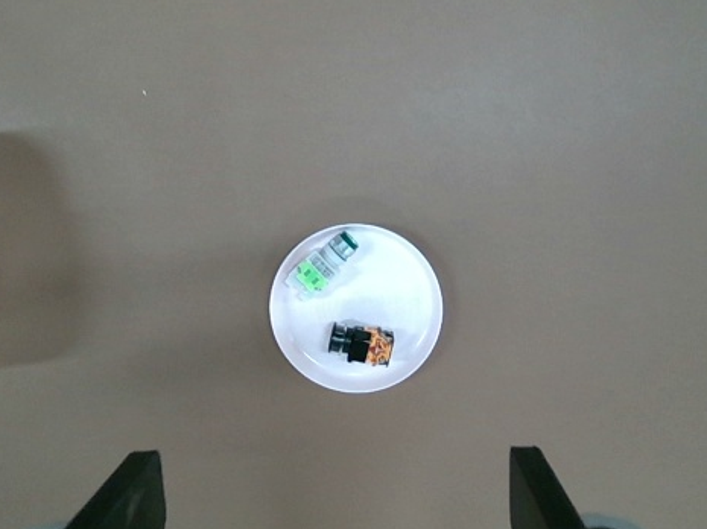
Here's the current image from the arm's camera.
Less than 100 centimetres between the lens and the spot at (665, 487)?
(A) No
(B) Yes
B
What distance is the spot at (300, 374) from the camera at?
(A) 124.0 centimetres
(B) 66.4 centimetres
B
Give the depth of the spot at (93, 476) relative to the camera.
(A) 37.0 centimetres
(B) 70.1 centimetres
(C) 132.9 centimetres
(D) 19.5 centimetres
B
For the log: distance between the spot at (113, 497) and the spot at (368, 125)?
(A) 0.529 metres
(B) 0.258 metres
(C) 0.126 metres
A
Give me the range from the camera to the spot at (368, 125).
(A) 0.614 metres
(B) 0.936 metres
A
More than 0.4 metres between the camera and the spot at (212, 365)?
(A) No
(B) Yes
B
